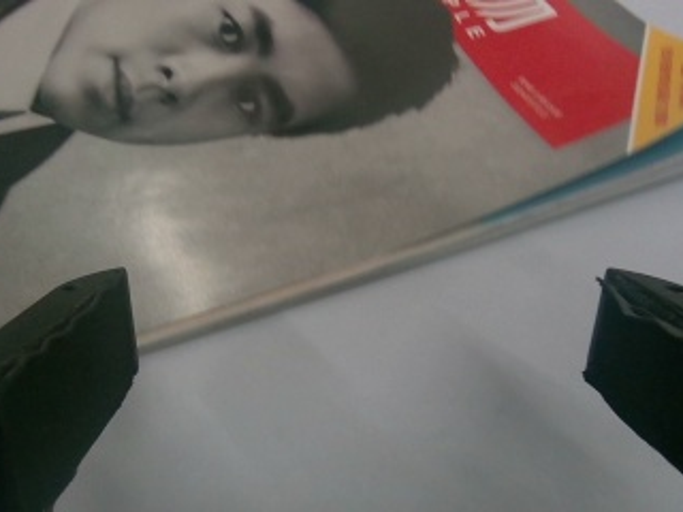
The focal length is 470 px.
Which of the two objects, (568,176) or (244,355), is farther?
(568,176)

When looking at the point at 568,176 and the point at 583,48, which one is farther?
the point at 583,48

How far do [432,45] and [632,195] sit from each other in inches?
3.27

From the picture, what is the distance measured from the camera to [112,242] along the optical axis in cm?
12.6

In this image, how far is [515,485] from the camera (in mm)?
105

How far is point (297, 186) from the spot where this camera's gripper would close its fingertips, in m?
0.040

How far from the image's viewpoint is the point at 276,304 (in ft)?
0.397

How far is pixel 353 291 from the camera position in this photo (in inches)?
4.90

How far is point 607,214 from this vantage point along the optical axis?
14.0cm

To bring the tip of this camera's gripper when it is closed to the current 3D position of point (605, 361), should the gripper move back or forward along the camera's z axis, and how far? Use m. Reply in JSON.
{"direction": "back", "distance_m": 0.031}

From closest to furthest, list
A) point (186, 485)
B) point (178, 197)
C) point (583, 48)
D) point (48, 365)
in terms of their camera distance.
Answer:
point (48, 365), point (186, 485), point (178, 197), point (583, 48)

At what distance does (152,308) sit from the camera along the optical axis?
11.8cm

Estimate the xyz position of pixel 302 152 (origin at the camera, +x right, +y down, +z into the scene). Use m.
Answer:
(-0.012, -0.032, 0.143)

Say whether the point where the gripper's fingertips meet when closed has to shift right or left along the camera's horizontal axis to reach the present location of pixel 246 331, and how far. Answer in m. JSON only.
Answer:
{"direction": "left", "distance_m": 0.028}

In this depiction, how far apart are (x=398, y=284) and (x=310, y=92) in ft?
0.240

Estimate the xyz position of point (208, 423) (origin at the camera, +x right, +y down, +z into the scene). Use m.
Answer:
(-0.031, 0.039, 0.107)

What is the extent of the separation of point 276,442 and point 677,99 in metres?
0.167

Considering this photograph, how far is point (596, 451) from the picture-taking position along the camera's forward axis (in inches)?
4.31

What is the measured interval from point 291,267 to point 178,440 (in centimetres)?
5.1

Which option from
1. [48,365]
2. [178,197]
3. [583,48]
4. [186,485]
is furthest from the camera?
[583,48]

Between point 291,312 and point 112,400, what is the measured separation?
0.052m

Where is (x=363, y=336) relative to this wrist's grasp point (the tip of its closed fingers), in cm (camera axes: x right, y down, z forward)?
(0.2, 1.4, 0.6)

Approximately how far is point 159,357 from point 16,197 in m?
0.067

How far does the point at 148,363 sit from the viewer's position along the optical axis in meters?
0.112

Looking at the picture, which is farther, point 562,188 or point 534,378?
point 562,188

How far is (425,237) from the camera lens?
13.2cm

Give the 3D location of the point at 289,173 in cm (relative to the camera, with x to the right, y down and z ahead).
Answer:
(-1.6, -2.5, 14.0)
